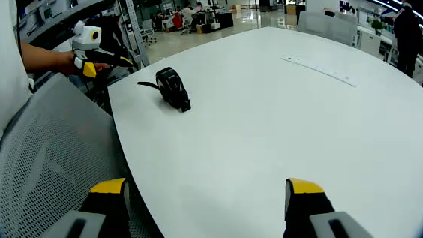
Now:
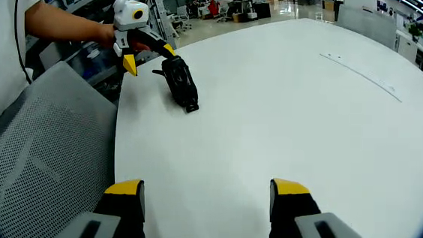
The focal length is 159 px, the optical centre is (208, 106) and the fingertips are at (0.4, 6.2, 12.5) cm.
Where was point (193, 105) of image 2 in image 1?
[187, 106]
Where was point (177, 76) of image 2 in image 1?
[173, 83]
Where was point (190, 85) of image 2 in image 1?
[182, 90]
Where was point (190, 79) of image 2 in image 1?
[182, 86]
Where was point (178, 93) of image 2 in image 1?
[172, 97]
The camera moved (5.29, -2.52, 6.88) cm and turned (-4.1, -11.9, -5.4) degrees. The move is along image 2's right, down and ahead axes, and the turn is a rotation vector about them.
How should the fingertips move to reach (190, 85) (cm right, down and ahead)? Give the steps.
In image 1: (182, 90)
Lens distortion: small
Corrected for the turn = (182, 90) rotated by (4.1, 11.9, 5.4) degrees = (217, 78)
Shift in x = 217 - 190 = 27 px
Pixels from centre = 217 - 208 = 9 px
Depth = (focal length * move right - pixels from centre * move ahead) / shift = (159 * 5.29 - 9 * 6.88) / 27 = (841.11 - 61.92) / 27 = 779.19 / 27 = 28.9 cm
Right of the camera ~ -3.2 cm
Down from the camera ~ -4.0 cm
Offset = (right, down, depth) - fingertips = (-3.2, -4.0, 28.9) - (0.4, 6.2, 12.5) = (-3.6, -10.2, 16.4) cm
Is that point where the fingertips would close? no
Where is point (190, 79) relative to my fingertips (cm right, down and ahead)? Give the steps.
In image 1: (182, 86)
Lens distortion: small
Corrected for the turn = (182, 86) rotated by (4.1, 11.9, 5.4) degrees = (218, 74)
Shift in x = 218 - 190 = 28 px
Pixels from centre = 218 - 208 = 10 px
Depth = (focal length * move right - pixels from centre * move ahead) / shift = (159 * 5.29 - 10 * 6.88) / 28 = (841.11 - 68.8) / 28 = 772.31 / 28 = 27.6 cm
Right of the camera = (x - centre x) * depth / focal length = (190 - 208) * 27.6 / 159 = -3.1 cm
Down from the camera = (y - centre y) * depth / focal length = (79 - 106) * 27.6 / 159 = -4.7 cm
Offset = (right, down, depth) - fingertips = (-3.1, -4.7, 27.6) - (0.4, 6.2, 12.5) = (-3.5, -10.9, 15.1) cm
Is that point where the fingertips would close? no
